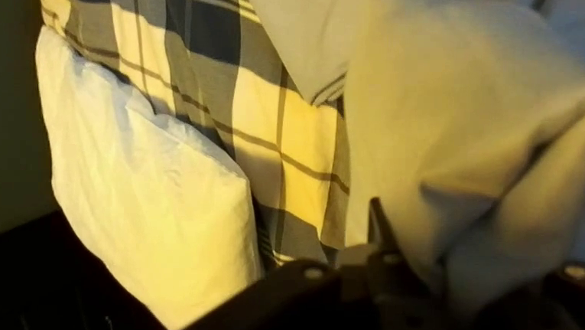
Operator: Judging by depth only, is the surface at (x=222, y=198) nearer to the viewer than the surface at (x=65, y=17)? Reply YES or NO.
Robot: YES
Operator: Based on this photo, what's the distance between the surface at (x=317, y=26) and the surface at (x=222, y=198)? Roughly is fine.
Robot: 25 cm
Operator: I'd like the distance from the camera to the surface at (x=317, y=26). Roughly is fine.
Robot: 52 cm
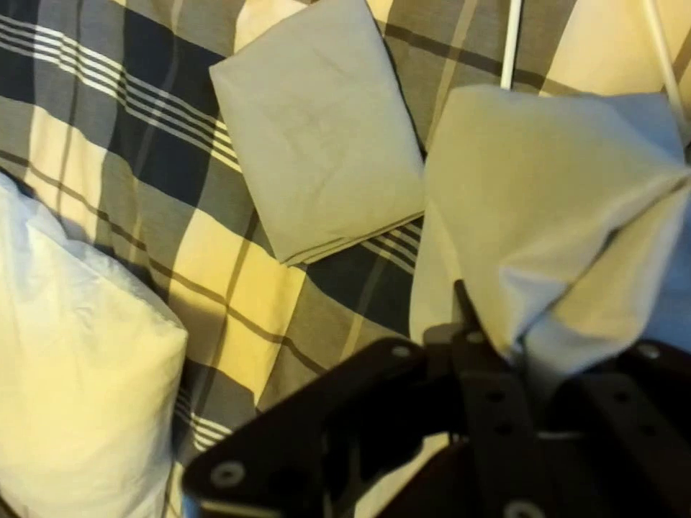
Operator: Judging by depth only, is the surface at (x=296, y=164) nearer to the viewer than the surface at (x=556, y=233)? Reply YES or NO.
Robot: NO
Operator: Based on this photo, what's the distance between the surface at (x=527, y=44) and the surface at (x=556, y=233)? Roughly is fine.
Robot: 31 cm
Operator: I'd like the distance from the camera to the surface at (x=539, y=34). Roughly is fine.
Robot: 37 cm
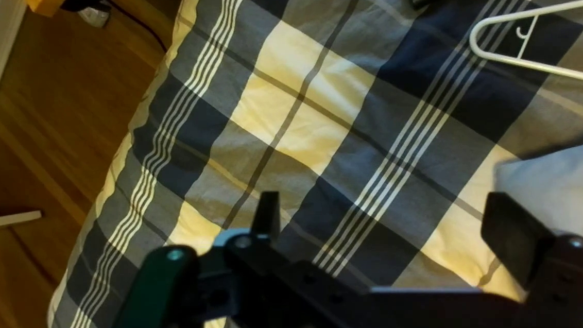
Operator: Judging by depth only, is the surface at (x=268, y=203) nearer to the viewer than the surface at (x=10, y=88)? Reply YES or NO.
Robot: YES
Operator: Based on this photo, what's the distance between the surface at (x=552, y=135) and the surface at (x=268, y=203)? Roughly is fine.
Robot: 38 cm
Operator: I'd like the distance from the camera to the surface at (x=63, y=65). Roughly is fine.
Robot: 163 cm
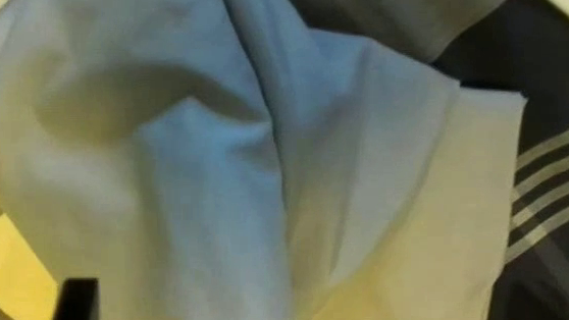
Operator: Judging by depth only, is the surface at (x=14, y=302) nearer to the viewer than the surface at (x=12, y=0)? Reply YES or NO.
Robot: NO
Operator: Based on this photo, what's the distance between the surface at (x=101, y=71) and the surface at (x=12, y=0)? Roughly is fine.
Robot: 5 cm
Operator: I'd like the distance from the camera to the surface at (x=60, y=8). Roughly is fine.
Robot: 28 cm
